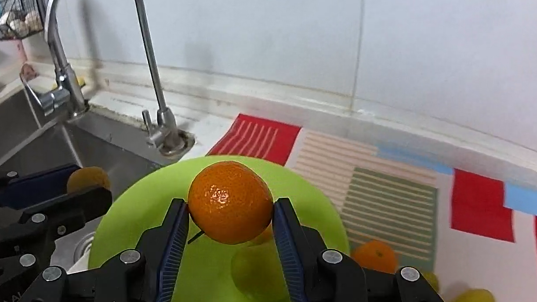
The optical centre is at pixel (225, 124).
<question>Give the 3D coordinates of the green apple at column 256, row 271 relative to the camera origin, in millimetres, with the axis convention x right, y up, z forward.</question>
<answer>[18, -91, 161]</answer>
